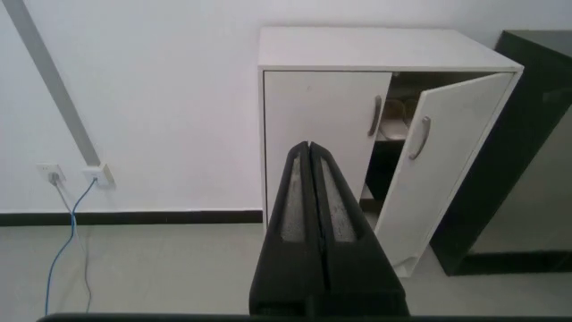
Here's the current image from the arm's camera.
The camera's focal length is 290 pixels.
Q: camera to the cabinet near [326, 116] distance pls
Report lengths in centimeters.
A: 62.3 centimeters
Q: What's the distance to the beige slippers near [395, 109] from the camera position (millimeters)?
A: 830 millimeters
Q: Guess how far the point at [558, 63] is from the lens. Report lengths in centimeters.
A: 65.6 centimeters
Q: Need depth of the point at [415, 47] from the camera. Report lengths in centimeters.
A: 64.6 centimeters
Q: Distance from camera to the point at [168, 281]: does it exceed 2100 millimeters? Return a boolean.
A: False
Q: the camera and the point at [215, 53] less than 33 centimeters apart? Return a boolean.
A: False
